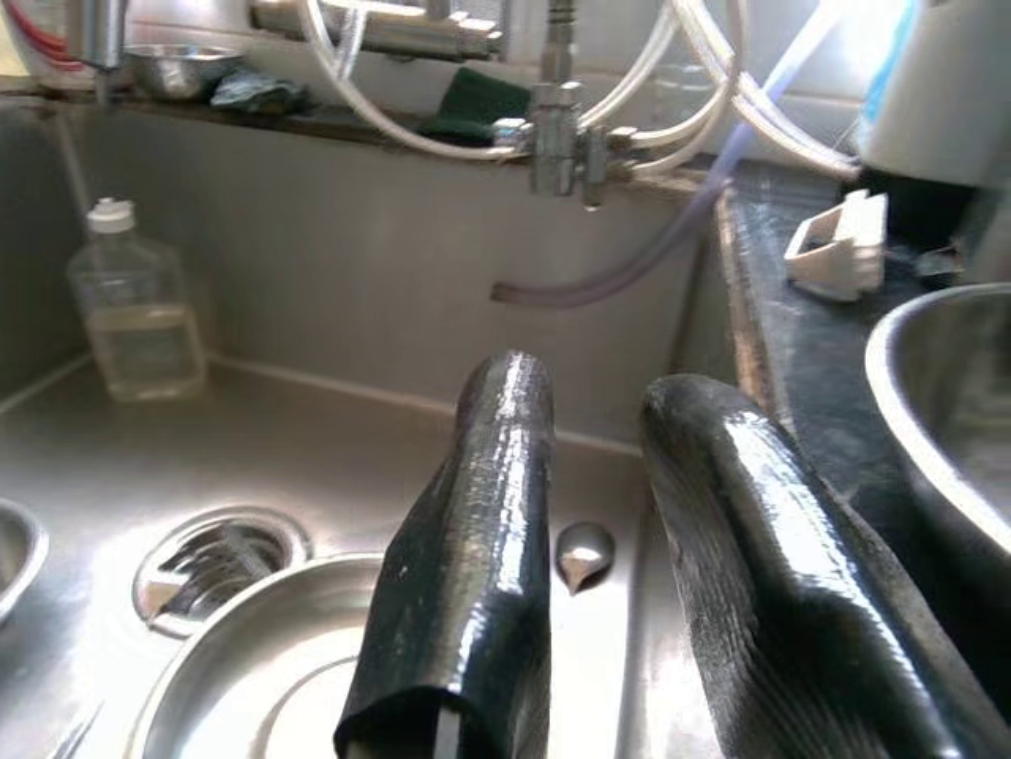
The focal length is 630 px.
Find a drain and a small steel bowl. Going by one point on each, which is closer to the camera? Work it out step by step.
Drain: pixel (226, 549), depth ≈ 42.4 cm
Small steel bowl: pixel (169, 71), depth ≈ 47.9 cm
Comparison: 42.4 < 47.9
Closer to the camera: drain
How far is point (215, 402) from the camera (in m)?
0.550
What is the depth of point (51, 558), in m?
0.406
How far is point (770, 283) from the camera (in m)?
0.254
